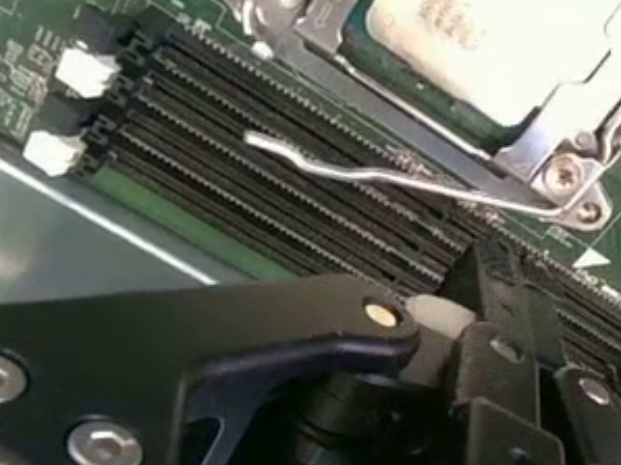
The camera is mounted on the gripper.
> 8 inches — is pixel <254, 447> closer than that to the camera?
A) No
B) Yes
B
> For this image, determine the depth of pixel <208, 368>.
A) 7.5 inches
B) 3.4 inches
B
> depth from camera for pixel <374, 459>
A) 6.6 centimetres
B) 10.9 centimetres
B
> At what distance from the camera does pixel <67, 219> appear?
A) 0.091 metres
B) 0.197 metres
B
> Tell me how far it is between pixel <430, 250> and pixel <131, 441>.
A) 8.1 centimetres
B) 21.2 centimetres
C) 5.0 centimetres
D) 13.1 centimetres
D
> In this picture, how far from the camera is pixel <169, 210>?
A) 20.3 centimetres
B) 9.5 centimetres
A
